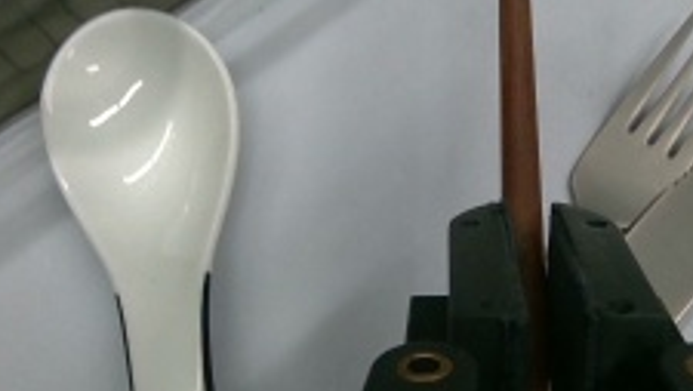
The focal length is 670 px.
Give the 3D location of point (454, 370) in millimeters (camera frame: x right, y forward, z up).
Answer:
(12, 69, -19)

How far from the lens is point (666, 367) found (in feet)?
0.214

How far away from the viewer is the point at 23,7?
16.3 cm

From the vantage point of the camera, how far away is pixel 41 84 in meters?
0.179

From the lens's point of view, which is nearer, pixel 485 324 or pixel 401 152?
pixel 485 324

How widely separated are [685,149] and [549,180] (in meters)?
0.035

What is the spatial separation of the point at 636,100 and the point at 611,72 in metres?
0.012

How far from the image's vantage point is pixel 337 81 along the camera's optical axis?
17.7 centimetres

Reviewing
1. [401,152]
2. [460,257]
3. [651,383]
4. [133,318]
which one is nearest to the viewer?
[651,383]

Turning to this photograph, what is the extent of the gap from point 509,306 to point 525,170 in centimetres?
4.5

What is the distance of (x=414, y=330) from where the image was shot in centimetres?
8.5

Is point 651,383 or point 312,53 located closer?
point 651,383

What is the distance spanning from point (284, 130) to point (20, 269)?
0.066 m

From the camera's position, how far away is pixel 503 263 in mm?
87

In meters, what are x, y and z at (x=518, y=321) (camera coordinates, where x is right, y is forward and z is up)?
(0.020, 0.075, -0.015)

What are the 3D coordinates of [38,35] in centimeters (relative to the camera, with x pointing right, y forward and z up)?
(-7.0, 17.0, 3.7)

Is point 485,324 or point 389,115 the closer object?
point 485,324

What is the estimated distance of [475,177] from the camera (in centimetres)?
15.9

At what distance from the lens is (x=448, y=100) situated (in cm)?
17.0

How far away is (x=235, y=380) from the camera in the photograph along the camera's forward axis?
5.61 inches

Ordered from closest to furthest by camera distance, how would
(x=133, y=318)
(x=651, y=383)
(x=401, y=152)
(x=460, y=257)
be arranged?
(x=651, y=383)
(x=460, y=257)
(x=133, y=318)
(x=401, y=152)

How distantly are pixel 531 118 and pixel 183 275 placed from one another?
0.077 metres
